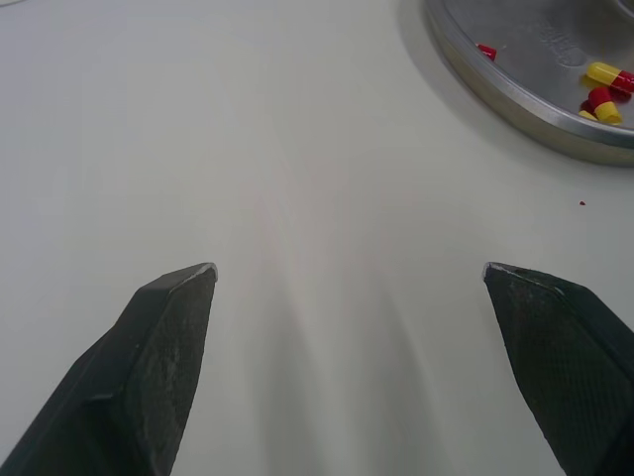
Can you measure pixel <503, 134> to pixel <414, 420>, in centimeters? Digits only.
12.6
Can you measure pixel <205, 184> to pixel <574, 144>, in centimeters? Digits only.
15.7
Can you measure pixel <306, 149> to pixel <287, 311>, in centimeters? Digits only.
7.6
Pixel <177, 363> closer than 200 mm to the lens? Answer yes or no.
yes
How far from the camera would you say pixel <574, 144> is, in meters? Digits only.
0.158
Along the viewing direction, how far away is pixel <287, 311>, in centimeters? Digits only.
14.7
